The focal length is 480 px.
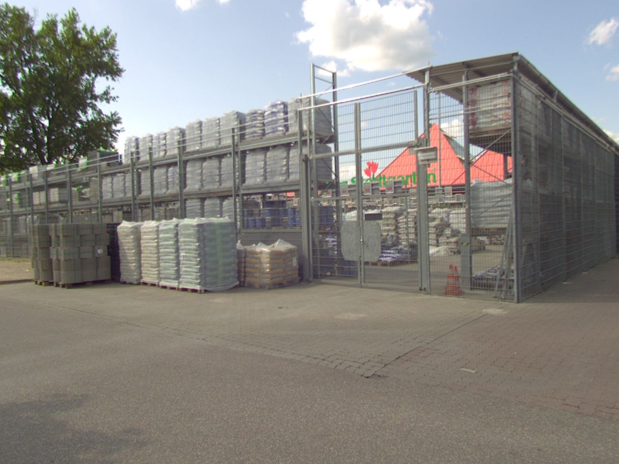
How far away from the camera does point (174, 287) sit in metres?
11.1

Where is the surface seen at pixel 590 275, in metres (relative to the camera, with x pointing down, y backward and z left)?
(1.12, -13.37, -7.48)

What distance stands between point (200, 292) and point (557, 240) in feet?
26.9

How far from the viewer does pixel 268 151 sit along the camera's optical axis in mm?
14905

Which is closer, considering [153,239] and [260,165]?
[153,239]

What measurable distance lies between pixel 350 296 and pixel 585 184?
29.1ft

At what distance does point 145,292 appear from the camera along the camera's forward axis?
36.5 ft

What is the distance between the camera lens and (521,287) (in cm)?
882

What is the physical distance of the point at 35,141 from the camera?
4296 centimetres

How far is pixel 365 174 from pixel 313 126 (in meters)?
2.40

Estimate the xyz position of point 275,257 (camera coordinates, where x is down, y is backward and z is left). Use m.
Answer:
(0.57, -11.10, 0.81)

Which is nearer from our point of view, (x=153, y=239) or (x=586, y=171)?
(x=153, y=239)

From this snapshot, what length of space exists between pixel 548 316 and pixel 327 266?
200 inches

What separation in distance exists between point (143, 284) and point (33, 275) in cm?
565

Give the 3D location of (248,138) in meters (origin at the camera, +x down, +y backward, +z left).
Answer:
(-2.67, -13.90, 1.80)

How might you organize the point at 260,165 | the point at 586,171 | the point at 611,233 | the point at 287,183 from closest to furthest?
the point at 287,183 → the point at 260,165 → the point at 586,171 → the point at 611,233

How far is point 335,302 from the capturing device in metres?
9.24

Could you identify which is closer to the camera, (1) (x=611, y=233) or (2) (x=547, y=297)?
(2) (x=547, y=297)

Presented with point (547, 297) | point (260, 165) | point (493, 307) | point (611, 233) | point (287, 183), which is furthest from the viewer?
point (611, 233)

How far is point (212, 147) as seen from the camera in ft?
48.5

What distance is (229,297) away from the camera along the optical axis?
33.3 ft

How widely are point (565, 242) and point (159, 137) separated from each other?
12911 millimetres

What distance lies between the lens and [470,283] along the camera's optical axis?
10.4 m
